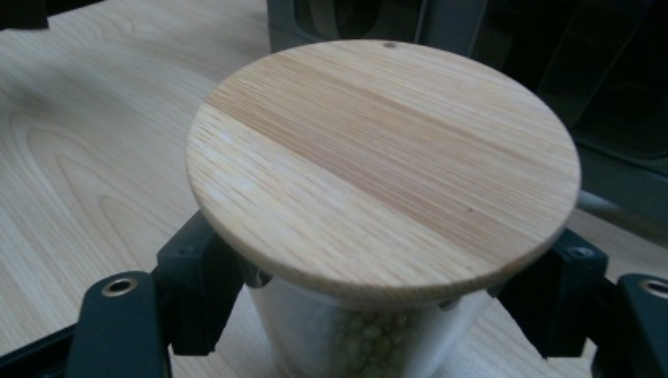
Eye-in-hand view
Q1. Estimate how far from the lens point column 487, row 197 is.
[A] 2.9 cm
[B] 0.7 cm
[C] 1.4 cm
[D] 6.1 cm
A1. [D]

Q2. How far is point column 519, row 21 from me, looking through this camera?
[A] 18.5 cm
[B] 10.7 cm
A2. [A]

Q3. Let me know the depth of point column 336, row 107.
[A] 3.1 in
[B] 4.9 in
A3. [A]

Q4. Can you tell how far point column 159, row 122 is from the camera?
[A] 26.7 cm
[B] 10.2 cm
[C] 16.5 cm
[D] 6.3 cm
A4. [A]

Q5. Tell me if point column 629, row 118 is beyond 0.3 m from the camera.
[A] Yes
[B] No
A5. [B]

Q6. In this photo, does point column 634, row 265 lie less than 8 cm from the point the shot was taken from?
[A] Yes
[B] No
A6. [B]

